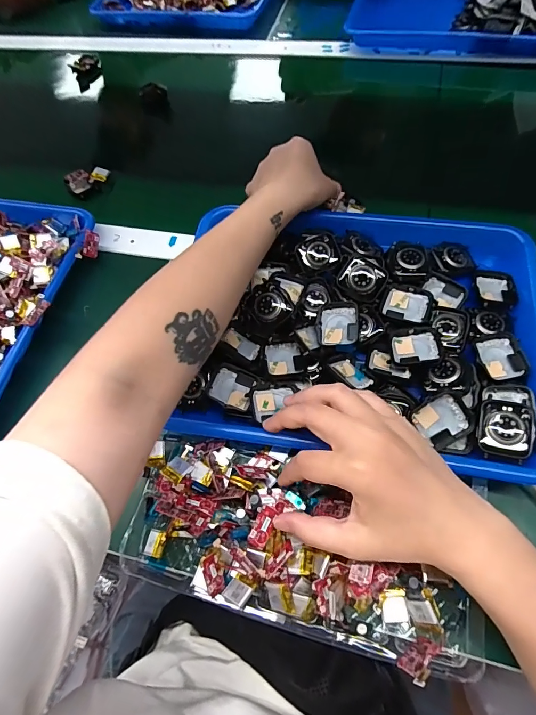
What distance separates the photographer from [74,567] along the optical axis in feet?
0.541

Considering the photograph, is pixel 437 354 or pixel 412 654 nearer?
pixel 412 654

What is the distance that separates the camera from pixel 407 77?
95.5 centimetres

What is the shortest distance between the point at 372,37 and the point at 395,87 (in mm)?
448

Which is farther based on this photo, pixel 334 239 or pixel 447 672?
pixel 334 239

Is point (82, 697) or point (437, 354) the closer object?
point (82, 697)

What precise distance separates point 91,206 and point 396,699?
0.659 metres

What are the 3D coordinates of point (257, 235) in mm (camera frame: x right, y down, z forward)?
(-8, -95, 302)

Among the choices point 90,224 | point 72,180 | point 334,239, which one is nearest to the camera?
point 334,239

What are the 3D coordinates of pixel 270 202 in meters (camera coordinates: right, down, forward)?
(0.002, -0.125, 0.313)

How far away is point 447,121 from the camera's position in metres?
1.861

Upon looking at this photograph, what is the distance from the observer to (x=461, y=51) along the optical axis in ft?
1.891

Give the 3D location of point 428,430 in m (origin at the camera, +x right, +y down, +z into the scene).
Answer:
(0.125, 0.057, 0.303)

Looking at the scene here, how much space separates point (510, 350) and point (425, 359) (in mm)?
72

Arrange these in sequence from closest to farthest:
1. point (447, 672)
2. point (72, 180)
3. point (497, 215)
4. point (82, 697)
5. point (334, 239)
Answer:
point (82, 697) < point (447, 672) < point (334, 239) < point (72, 180) < point (497, 215)

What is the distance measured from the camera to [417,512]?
0.229 meters

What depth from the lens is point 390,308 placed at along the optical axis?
0.355 m

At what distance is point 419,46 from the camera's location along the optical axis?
58.8 cm

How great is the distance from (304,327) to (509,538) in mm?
211

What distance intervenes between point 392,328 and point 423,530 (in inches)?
6.74

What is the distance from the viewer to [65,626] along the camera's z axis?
166 mm

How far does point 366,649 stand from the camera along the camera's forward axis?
0.868ft

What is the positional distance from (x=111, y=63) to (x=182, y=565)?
157.5 cm
